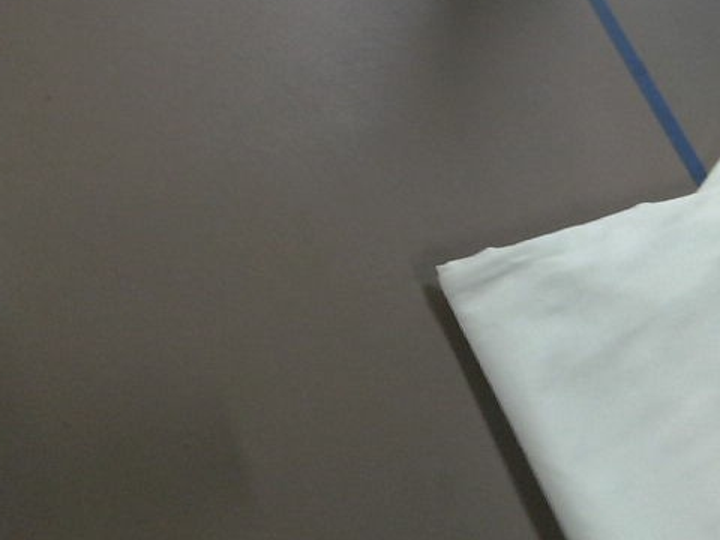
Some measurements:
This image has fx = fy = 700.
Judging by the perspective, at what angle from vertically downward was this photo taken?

24 degrees

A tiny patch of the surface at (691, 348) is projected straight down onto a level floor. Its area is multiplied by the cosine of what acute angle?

4 degrees

